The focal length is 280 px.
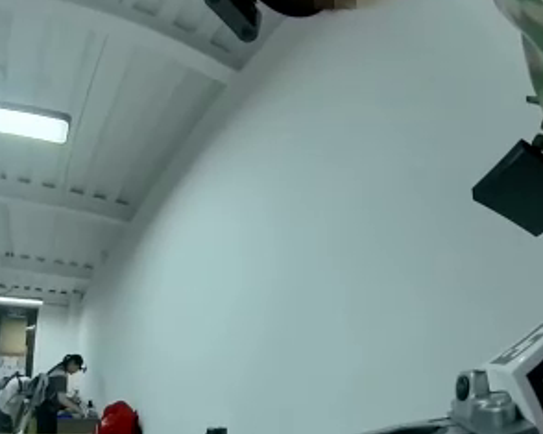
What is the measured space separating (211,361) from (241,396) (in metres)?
0.23

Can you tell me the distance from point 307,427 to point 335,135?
2.995 ft

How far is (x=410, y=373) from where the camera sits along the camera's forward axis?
59.8cm

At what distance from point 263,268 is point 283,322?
224 mm

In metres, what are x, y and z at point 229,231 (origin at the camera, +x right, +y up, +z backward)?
(-0.178, -0.061, -1.246)

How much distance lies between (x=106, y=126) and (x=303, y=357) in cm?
199.5

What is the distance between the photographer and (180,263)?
1.45 meters

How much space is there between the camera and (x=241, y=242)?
116.9 cm

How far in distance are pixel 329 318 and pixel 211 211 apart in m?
0.82

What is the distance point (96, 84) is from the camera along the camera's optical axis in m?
1.60

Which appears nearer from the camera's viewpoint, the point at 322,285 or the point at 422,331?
the point at 422,331

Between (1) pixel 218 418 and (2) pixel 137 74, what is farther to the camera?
(2) pixel 137 74

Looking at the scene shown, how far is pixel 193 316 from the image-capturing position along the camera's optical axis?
124.0cm

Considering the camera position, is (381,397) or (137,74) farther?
(137,74)

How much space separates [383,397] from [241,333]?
0.56 meters

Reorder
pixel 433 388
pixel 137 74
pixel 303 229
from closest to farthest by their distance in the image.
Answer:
pixel 433 388
pixel 303 229
pixel 137 74

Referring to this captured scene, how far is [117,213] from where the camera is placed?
2.47m

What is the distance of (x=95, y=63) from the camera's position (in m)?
1.50

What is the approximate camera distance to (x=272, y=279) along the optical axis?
990mm

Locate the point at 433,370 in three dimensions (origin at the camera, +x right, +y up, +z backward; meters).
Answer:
(0.390, -0.308, -0.572)

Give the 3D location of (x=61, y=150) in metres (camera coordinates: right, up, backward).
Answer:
(-1.572, 0.650, -1.889)

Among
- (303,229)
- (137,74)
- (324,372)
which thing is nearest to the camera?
(324,372)

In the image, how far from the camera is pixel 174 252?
1.53m
